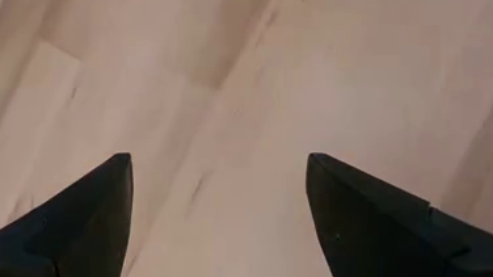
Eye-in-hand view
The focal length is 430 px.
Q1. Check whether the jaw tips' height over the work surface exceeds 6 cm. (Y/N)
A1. Y.

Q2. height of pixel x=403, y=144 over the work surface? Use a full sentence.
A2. Relative to the work surface, the height of pixel x=403, y=144 is 0.0 cm.

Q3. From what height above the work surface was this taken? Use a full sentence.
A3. The lens's height over the work surface is 20.6 cm.

